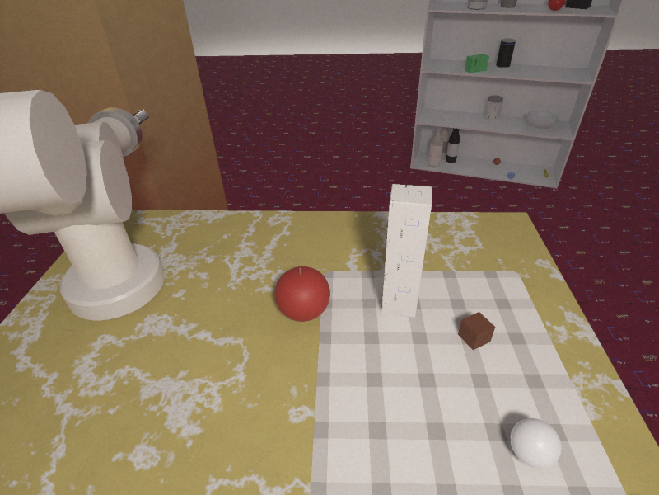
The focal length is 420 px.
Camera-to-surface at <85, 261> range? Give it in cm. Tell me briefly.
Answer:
About 52.2 cm.
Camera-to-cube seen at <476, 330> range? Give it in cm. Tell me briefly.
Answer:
About 48.8 cm.
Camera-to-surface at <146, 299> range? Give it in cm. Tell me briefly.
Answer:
About 57.0 cm.
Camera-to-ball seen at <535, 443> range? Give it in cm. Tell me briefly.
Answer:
About 37.2 cm.
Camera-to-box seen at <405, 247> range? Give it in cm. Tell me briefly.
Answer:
About 47.5 cm.
